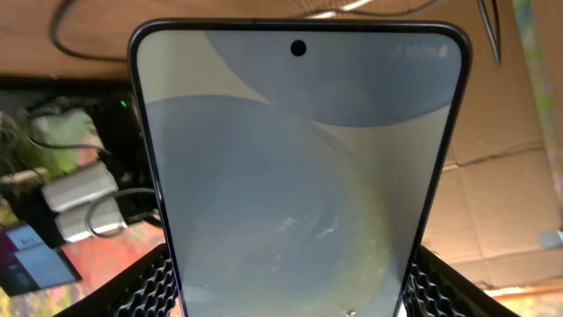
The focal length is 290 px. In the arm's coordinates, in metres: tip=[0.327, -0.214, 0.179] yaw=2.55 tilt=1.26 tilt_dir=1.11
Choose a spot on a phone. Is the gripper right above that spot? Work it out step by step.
Phone: pixel (297, 110)
Spot straight below the gripper: (279, 260)
Offset right in the picture ~ 0.022 m
Offset up in the picture ~ 0.022 m
Picture right, in the arm's axes = (cos(yaw), sin(yaw)) = (cos(2.55), sin(2.55)) = (-0.830, 0.558)
Picture up, in the arm's axes = (-sin(yaw), cos(yaw)) = (-0.558, -0.830)
Move = offset right * picture right + offset up * picture up = 0.022 * (-0.830, 0.558) + 0.022 * (-0.558, -0.830) = (-0.031, -0.006) m
Goal = tip + move = (0.327, -0.214) + (-0.031, -0.006) = (0.296, -0.220) m
Length of the move = sqrt((-0.031)**2 + (-0.006)**2) = 0.032 m
Lined up (within 0.02 m)? 0.032 >= 0.02, so no
